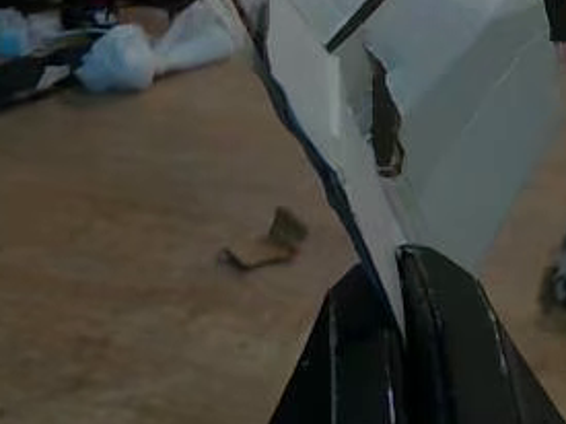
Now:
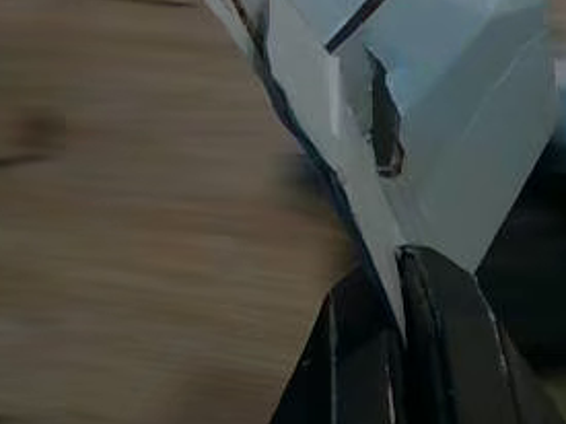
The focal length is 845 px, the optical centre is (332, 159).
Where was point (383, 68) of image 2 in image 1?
moved
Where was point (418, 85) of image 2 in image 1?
moved
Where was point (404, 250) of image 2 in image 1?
on the gripper
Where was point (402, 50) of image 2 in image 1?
moved
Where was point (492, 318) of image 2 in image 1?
on the gripper
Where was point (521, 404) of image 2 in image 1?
on the gripper
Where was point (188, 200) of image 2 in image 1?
hidden
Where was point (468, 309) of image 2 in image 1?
on the gripper
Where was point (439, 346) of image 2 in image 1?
on the gripper
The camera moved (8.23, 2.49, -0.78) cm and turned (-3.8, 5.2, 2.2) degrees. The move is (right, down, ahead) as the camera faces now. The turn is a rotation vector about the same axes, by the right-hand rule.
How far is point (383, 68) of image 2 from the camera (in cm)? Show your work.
Match in image 1: it moved, so can't triangulate
Depth by eye ≈ 14.3 cm
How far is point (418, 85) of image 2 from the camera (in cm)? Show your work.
Match in image 1: it moved, so can't triangulate
Depth by eye ≈ 14.8 cm
